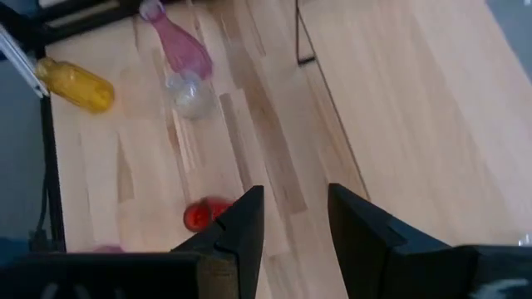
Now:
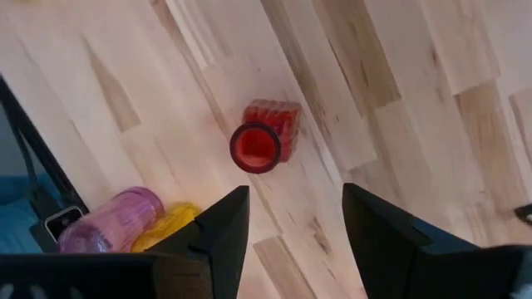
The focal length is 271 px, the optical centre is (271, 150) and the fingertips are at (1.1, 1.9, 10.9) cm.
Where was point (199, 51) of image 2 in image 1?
[187, 161]
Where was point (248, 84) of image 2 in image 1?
[212, 183]
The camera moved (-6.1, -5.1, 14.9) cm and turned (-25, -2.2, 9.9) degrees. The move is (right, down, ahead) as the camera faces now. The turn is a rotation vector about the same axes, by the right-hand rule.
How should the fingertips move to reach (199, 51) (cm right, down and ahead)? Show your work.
Same point in image 1: (187, 161)
Lens distortion: small
With the camera's turn undone = (187, 161) rotated by (25, 2.2, -9.9) degrees = (186, 53)
Parallax in x = 186 - 199 = -13 px
Pixels from centre = 186 - 271 = -85 px
Depth = (focal length × move right - pixels from centre × move ahead) / parallax = (271 × (-6.1) - (-85) × 14.9) / (-13) = (-1653.1 - (-1266.5)) / (-13) = -386.6 / (-13) = 29.7 cm
Right of the camera = (x - centre x) × depth / focal length = (199 - 271) × 29.7 / 271 = -7.9 cm
Down from the camera = (y - centre y) × depth / focal length = (51 - 150) × 29.7 / 271 = -10.8 cm
Offset = (right, down, depth) - fingertips = (-7.9, -10.8, 29.7) - (1.1, 1.9, 10.9) = (-9.0, -12.7, 18.8) cm
Between the fingers? no
